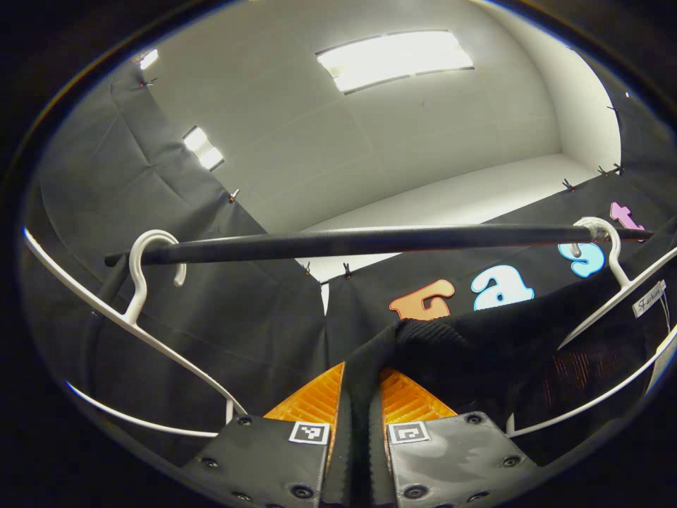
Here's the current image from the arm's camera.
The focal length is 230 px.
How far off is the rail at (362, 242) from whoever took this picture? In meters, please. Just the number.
0.136
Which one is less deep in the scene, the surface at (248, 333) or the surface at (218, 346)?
surface at (218, 346)
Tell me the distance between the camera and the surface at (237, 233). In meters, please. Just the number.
0.706
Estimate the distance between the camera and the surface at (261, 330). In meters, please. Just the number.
0.629
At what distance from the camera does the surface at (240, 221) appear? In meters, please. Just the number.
0.739
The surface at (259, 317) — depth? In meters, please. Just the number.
0.651
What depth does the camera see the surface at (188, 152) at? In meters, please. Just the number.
0.581
